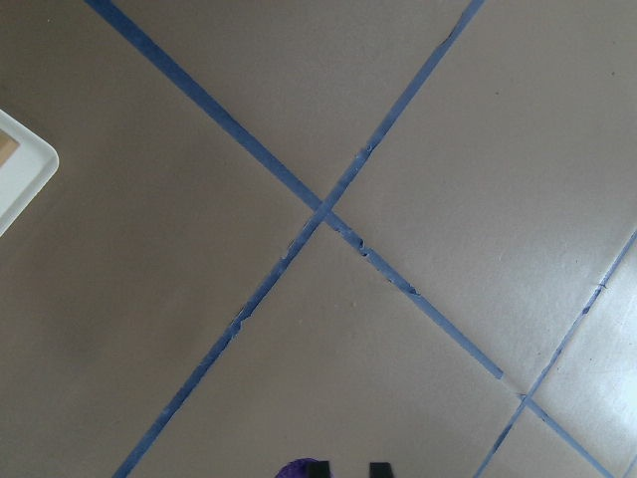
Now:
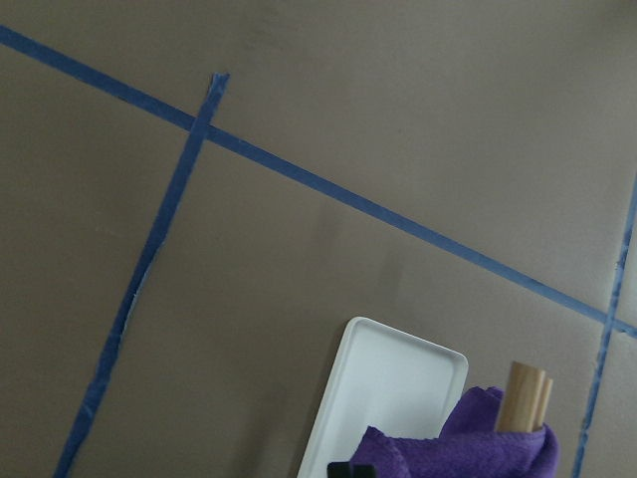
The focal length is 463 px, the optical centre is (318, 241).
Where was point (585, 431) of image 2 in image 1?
[240, 322]
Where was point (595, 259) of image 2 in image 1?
[329, 129]
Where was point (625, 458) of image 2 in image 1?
[286, 369]
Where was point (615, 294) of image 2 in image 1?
[341, 183]
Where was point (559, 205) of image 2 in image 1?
[300, 36]
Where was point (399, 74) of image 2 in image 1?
out of view
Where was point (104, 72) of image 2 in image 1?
out of view
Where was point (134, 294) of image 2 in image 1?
out of view
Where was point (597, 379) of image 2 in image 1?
[279, 270]
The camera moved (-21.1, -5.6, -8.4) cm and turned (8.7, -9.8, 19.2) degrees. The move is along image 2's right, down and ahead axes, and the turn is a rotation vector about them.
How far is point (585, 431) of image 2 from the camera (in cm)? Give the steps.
Match in image 1: (240, 322)
Lens distortion: small
With the camera's turn undone = (240, 322) rotated by (-8.7, 9.8, -19.2) degrees = (361, 404)
Disparity in x = 361 - 585 = -224 px
Pixels from centre = 361 - 318 = 43 px
Depth = (focal length * move right - pixels from centre * move ahead) / disparity = (463 * (-21.1) - 43 * (-8.4)) / (-224) = (-9769.3 - (-361.2)) / (-224) = -9408.1 / (-224) = 42.0 cm
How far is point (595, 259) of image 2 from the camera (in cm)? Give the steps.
Match in image 1: (329, 129)
Lens distortion: small
With the camera's turn undone = (329, 129) rotated by (-8.7, 9.8, -19.2) degrees = (381, 189)
Disparity in x = 381 - 595 = -214 px
Pixels from centre = 381 - 318 = 63 px
Depth = (focal length * move right - pixels from centre * move ahead) / disparity = (463 * (-21.1) - 63 * (-8.4)) / (-214) = (-9769.3 - (-529.2)) / (-214) = -9240.1 / (-214) = 43.2 cm
